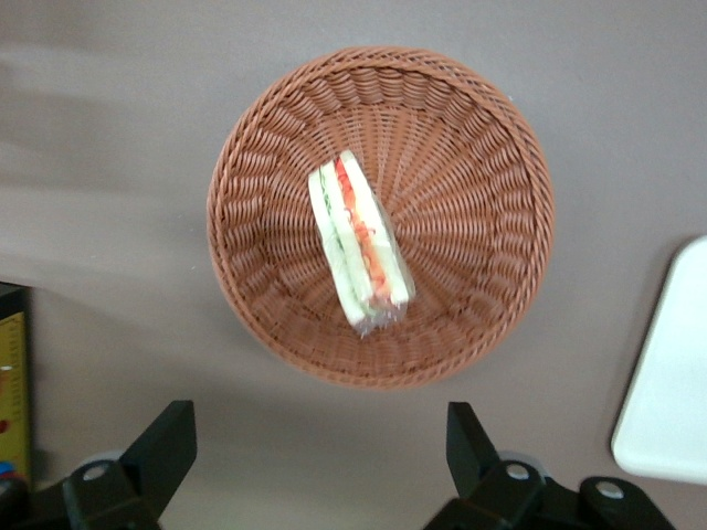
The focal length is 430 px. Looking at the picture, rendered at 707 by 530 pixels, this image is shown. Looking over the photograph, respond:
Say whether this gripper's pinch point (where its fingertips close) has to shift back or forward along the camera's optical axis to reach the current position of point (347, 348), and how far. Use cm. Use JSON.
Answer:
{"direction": "forward", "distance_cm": 25.6}

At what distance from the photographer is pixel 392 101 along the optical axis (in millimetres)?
370

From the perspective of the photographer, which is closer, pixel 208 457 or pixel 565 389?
pixel 565 389

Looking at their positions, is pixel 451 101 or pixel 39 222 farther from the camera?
pixel 39 222

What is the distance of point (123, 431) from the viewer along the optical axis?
48.9 centimetres

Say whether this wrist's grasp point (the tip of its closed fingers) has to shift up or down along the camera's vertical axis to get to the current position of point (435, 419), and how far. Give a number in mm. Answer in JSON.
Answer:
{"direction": "down", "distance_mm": 111}

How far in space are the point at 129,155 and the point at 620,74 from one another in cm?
45.4

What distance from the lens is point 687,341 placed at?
1.429 feet

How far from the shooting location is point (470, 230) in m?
0.397

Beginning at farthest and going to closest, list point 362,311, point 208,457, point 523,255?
point 208,457, point 523,255, point 362,311

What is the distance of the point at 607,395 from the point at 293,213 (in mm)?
381

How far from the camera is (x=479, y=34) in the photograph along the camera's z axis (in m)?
0.370

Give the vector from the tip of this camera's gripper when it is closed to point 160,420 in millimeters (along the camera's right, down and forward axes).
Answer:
(-48, -7, -33)

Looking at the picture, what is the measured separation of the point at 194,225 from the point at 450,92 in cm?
26.7

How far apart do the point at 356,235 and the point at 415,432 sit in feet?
0.866

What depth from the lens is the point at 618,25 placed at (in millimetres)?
365

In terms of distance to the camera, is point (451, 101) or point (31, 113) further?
point (31, 113)

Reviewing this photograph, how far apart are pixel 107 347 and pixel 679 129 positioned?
0.604 m

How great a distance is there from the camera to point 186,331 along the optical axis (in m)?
0.453

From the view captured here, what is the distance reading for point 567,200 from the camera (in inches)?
15.88

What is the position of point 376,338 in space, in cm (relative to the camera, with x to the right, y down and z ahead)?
(1.9, 6.7, 42.6)

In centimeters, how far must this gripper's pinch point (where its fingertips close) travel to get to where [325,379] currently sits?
24.1

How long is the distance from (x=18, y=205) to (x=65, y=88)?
0.127 m

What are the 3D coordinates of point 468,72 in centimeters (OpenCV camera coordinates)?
(8.6, -15.1, 32.5)

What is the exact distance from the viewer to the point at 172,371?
1.531 feet

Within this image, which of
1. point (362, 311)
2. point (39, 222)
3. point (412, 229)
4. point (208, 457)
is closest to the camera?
point (362, 311)

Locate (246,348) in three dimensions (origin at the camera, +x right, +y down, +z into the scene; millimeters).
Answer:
(-117, 83, 456)
